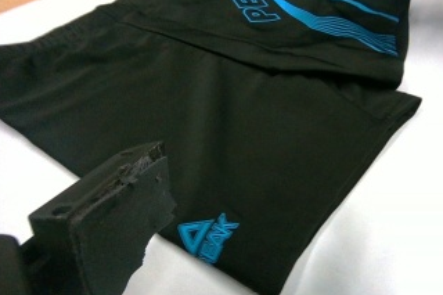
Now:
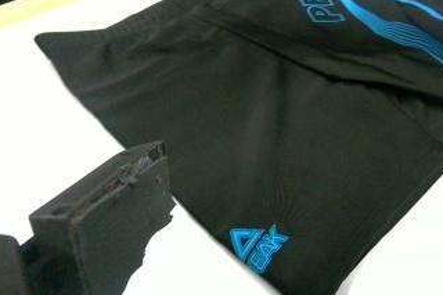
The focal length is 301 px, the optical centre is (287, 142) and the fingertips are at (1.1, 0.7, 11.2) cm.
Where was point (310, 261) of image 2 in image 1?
[262, 242]
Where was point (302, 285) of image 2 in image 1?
[256, 267]
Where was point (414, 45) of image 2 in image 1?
[347, 35]
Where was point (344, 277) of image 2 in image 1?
[298, 254]
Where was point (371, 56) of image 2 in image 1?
[307, 47]
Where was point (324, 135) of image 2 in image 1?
[268, 124]
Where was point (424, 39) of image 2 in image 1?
[355, 29]
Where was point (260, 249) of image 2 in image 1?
[211, 239]
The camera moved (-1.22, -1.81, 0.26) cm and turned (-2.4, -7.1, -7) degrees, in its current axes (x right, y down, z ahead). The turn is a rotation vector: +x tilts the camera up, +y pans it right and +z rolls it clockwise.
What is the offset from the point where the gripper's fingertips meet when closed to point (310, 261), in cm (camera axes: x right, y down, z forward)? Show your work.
Same point in image 1: (262, 242)
Lens distortion: small
Without the rotation = (262, 242) rotated by (2.4, 7.1, 7) degrees = (288, 226)
Parallax in y = 226 − 261 = -35 px
Pixels from centre = 226 − 142 = 84 px
Depth = (focal length × move down − pixels from centre × move ahead) ÷ parallax = (301 × (-1.81) − 84 × 0.26) ÷ (-35) = (-544.81 − 21.84) ÷ (-35) = -566.65 ÷ (-35) = 16.2 cm
Right of the camera = (x − centre x) × depth ÷ focal length = (310 − 287) × 16.2 ÷ 301 = 1.2 cm
Down from the camera = (y − centre y) × depth ÷ focal length = (261 − 142) × 16.2 ÷ 301 = 6.4 cm
From the fingertips = (right, down, depth) − fingertips = (1.2, 6.4, 16.2) − (1.1, 0.7, 11.2) = (0.1, 5.7, 5.0) cm
Between the fingers? no
